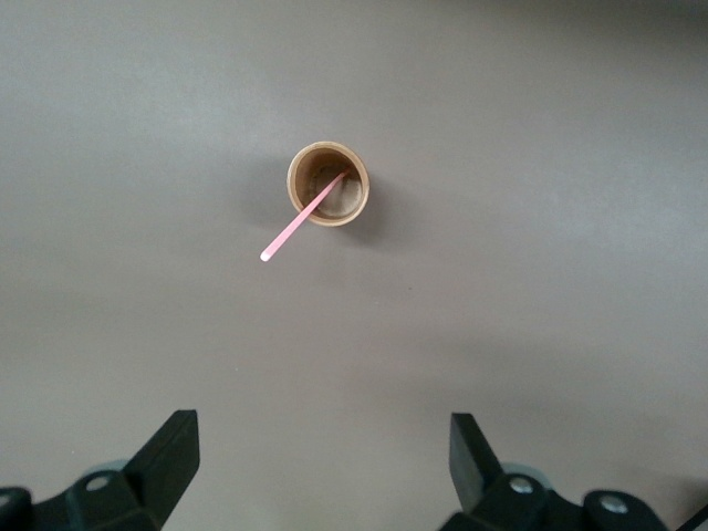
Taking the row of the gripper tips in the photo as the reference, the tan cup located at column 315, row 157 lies above it.
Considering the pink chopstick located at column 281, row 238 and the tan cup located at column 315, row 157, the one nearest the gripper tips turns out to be the pink chopstick.
